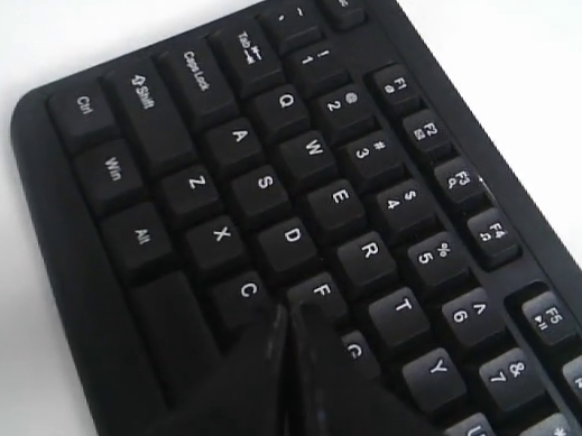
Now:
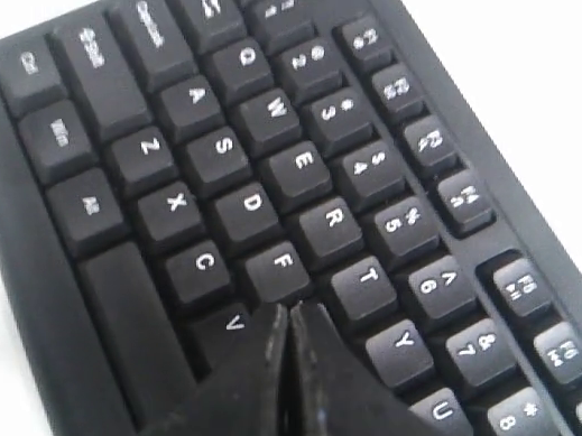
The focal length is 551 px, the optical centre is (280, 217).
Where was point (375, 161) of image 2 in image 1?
[407, 198]
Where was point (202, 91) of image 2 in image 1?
[244, 132]
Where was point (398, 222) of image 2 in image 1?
[430, 255]
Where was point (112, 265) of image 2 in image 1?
[162, 292]
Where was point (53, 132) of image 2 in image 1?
[107, 169]
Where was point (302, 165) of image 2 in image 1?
[338, 201]
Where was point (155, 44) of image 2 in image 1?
[201, 88]
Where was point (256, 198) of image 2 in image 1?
[295, 231]
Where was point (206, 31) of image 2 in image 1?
[248, 78]
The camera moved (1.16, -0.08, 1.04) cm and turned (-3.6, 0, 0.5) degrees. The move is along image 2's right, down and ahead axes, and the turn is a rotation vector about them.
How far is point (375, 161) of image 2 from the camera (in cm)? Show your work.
Match in image 1: (407, 198)
Lens distortion: small
Without the rotation = (407, 198) rotated by (3.6, 0, -0.5) degrees = (407, 162)
Parallax in x = 407 - 375 = 32 px
Pixels from centre = 407 - 280 = 127 px
Depth = (focal length * move right - pixels from centre * move ahead) / parallax = (551 * 1.16 - 127 * 1.04) / 32 = (639.16 - 132.08) / 32 = 507.08 / 32 = 15.8 cm
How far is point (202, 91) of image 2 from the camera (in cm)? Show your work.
Match in image 1: (244, 132)
Lens distortion: small
Without the rotation = (244, 132) rotated by (3.6, 0, -0.5) degrees = (243, 96)
Parallax in x = 243 - 202 = 41 px
Pixels from centre = 243 - 280 = -37 px
Depth = (focal length * move right - pixels from centre * move ahead) / parallax = (551 * 1.16 - (-37) * 1.04) / 41 = (639.16 - (-38.48)) / 41 = 677.64 / 41 = 16.5 cm
